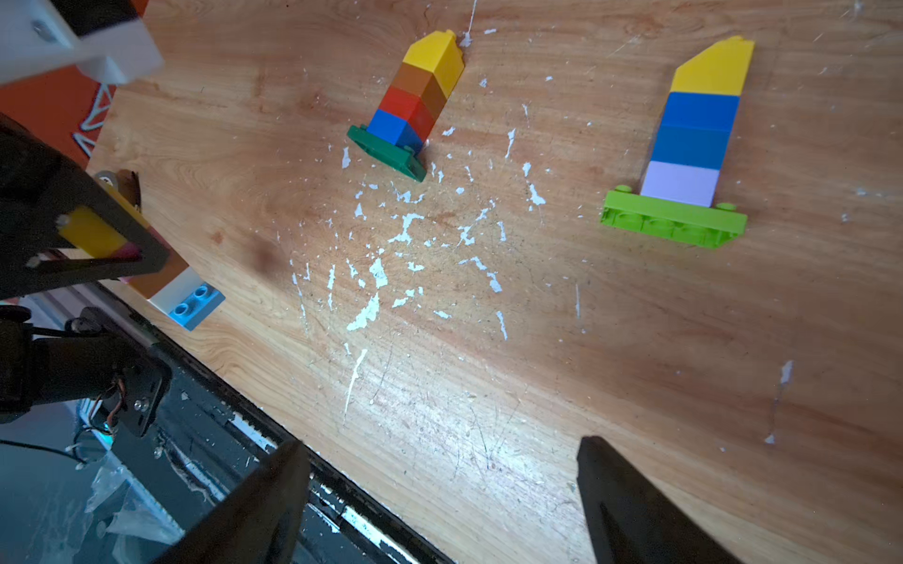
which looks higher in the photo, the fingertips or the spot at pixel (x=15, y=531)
The fingertips are higher in the photo.
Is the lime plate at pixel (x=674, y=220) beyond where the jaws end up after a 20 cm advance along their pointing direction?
no
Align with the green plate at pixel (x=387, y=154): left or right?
Left, judging by the image.
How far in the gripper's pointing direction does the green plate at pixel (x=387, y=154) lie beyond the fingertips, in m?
Still 0.190 m.
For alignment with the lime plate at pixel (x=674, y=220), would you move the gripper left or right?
That's right.
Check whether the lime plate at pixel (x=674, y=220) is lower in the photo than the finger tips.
No.
